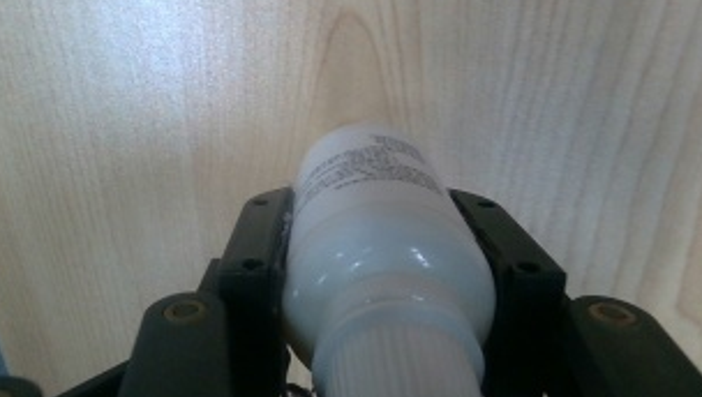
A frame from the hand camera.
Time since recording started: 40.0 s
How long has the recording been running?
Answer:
40.0 s
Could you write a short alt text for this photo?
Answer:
A white bottle with a ribbed cap held between two black gripper fingers, against a light wood-grain surface.
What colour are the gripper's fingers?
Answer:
The gripper's fingers are black.
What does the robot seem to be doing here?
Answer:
It seems to be grasping a white bottle between its two fingers.
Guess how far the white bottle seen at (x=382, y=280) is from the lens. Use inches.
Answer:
~2.8 inches
